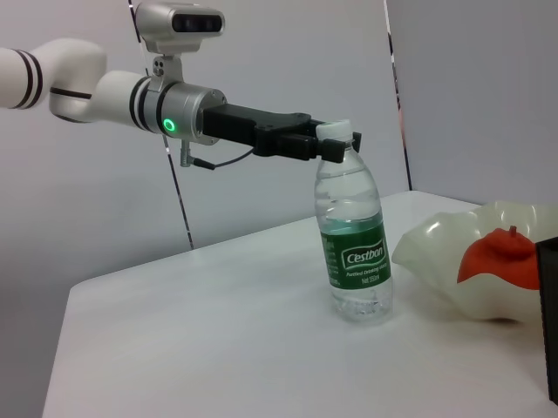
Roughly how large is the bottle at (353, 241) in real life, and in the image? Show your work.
Actual span ≈ 18.1 cm
Endpoints: (335, 122), (365, 319)
Apparent span = √((365 - 335)² + (319 - 122)²) = 199 px
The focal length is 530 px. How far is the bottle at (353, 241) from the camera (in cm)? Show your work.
Distance from the camera = focal length · actual span / apparent span = 530 · 18.1 / 199 = 48.2 cm
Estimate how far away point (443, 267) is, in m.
0.55
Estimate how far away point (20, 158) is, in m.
0.78
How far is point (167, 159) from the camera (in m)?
0.85
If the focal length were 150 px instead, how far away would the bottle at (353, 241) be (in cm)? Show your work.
Distance from the camera = focal length · actual span / apparent span = 150 · 18.1 / 199 = 13.6 cm
